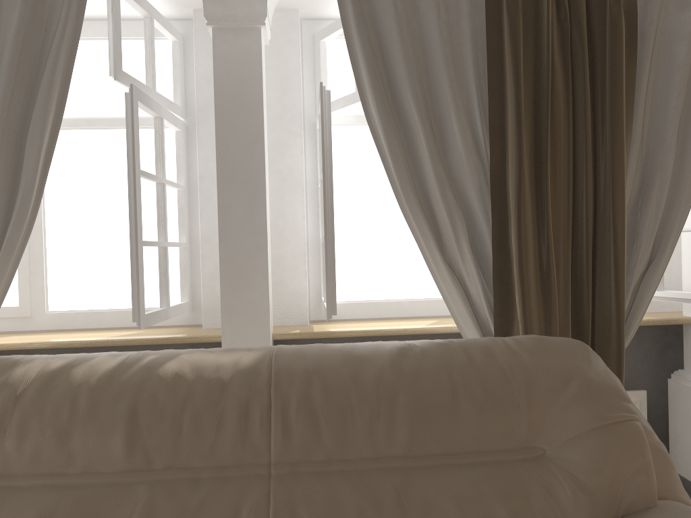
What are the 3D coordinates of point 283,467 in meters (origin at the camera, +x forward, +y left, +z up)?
(1.35, 0.14, -0.47)

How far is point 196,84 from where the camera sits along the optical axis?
111 inches

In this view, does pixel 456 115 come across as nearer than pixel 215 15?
Yes

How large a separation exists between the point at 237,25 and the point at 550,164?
136 cm

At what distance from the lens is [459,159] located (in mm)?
2162

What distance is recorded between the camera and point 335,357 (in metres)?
1.53

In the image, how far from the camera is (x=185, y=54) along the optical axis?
291 cm

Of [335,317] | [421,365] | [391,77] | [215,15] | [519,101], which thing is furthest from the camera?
[335,317]

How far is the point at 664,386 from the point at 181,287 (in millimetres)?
2428

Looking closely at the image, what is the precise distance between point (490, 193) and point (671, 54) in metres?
0.88

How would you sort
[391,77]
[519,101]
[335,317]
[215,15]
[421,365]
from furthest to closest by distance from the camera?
1. [335,317]
2. [215,15]
3. [391,77]
4. [519,101]
5. [421,365]

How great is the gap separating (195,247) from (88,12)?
1.20 m

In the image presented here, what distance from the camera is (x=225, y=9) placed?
7.96 feet

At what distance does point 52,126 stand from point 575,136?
1.85m

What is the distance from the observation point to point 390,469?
1355 millimetres

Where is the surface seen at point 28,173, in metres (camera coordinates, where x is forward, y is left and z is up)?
(2.06, 1.09, 0.29)

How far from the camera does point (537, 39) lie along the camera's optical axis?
6.94 feet

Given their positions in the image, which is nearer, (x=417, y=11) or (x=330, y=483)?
(x=330, y=483)

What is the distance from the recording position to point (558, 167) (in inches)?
83.9

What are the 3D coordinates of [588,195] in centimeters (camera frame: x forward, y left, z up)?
(212, -86, 23)

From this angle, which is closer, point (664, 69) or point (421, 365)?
point (421, 365)

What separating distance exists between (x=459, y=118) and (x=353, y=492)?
1364 millimetres

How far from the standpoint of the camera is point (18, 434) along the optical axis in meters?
1.34
